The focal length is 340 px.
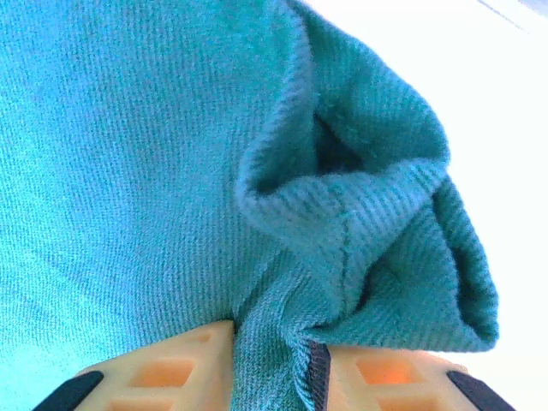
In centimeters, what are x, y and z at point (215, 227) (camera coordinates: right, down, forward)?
(-1.5, 0.5, 8.6)

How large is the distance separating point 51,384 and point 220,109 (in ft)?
0.367

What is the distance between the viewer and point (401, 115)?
0.239 feet

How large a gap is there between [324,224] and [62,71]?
0.258 ft

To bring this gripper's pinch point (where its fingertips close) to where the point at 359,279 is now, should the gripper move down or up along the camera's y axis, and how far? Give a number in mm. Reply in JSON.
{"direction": "up", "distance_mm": 21}

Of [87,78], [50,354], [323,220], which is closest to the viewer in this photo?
[323,220]

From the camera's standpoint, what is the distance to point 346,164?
83 mm

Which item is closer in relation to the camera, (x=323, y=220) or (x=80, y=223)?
(x=323, y=220)

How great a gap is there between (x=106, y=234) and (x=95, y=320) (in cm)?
2.8

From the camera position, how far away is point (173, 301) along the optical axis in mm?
92

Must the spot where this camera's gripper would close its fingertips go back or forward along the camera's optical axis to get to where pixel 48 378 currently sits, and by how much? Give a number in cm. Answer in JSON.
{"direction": "forward", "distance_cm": 2.2}

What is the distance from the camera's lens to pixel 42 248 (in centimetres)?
10.0

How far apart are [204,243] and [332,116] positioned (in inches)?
1.78

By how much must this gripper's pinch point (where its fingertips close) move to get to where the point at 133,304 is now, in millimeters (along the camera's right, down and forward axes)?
(-41, -8, 3)

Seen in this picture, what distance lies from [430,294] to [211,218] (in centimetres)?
5.3

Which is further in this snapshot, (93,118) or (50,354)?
(50,354)

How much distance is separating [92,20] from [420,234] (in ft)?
0.303

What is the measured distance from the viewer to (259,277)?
0.087 metres

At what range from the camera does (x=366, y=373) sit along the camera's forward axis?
0.069 m

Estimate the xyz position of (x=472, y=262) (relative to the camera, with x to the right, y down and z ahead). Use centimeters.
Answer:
(4.0, 1.1, 6.7)

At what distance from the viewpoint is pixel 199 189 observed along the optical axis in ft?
0.285

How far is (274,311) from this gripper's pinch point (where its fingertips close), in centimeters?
1.5

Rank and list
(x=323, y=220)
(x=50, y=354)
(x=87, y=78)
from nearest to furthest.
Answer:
1. (x=323, y=220)
2. (x=87, y=78)
3. (x=50, y=354)

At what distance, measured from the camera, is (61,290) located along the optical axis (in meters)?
0.102

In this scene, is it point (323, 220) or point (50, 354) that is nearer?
point (323, 220)

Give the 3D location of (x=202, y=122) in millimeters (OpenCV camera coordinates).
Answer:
(-18, -22, 86)

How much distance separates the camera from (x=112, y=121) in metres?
0.087
